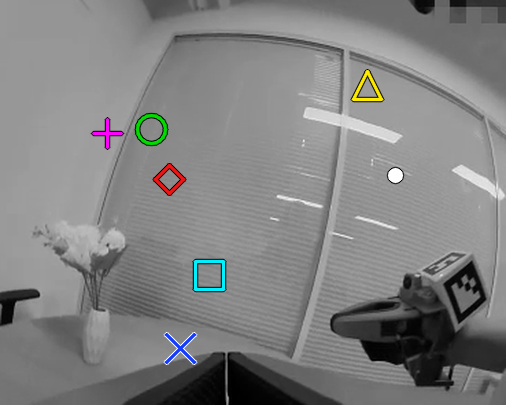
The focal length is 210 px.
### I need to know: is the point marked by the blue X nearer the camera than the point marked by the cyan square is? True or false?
True

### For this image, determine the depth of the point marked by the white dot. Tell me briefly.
Approximately 93.8 centimeters.

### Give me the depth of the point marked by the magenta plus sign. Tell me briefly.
101.6 centimeters from the camera.

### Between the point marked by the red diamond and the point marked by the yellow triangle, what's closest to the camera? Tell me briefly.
Closer: the point marked by the red diamond

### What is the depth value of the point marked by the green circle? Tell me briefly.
Looks like 103.7 centimeters.

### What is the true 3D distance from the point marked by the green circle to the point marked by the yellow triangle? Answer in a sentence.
My estimate is 120.3 centimeters.

